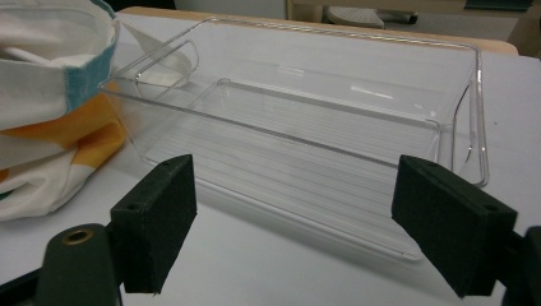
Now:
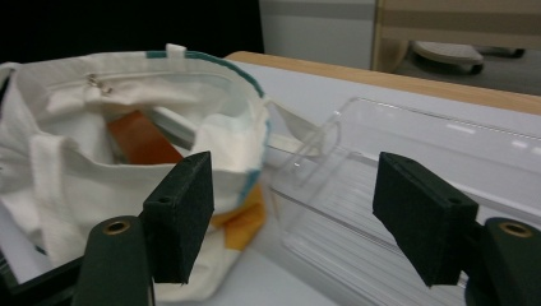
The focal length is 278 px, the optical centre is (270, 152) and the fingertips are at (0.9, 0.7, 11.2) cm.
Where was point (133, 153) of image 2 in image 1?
out of view
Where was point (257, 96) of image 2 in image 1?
[110, 20]
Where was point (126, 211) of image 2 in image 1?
out of view
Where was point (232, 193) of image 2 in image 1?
[57, 95]
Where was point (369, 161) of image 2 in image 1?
[241, 86]
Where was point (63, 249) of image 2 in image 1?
out of view
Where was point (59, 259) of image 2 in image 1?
out of view
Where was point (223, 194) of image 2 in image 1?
[48, 98]
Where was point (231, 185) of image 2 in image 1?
[49, 83]
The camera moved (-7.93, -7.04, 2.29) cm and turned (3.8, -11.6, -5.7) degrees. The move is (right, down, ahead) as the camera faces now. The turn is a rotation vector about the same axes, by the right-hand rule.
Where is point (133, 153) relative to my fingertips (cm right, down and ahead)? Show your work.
Match in image 1: out of view, so can't triangulate
Depth ≈ 31.5 cm
Right of the camera = (x − centre x) × depth / focal length = (133 − 270) × 31.5 / 278 = -15.5 cm
Down from the camera = (y − centre y) × depth / focal length = (153 − 152) × 31.5 / 278 = 0.1 cm
Offset = (right, down, depth) − fingertips = (-15.5, 0.1, 31.5) − (0.9, 0.7, 11.2) = (-16.4, -0.6, 20.3) cm
Would the fingertips close on that exact spot? no
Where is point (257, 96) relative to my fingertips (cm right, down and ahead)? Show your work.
Match in image 1: (110, 20)
Lens distortion: small
With the camera's turn undone = (110, 20) rotated by (-3.8, 11.6, 5.7) degrees = (192, 41)
Disparity in x = 192 − 257 = -65 px
Pixels from centre = 192 − 270 = -78 px
Depth = (focal length × move right − pixels from centre × move ahead) / disparity = (278 × (-7.93) − (-78) × 2.29) / (-65) = (-2204.54 − (-178.62)) / (-65) = -2025.92 / (-65) = 31.2 cm
Right of the camera = (x − centre x) × depth / focal length = (257 − 270) × 31.2 / 278 = -1.5 cm
Down from the camera = (y − centre y) × depth / focal length = (96 − 152) × 31.2 / 278 = -6.3 cm
Offset = (right, down, depth) − fingertips = (-1.5, -6.3, 31.2) − (0.9, 0.7, 11.2) = (-2.4, -7.0, 20.0) cm
Would the fingertips close on that exact spot? no
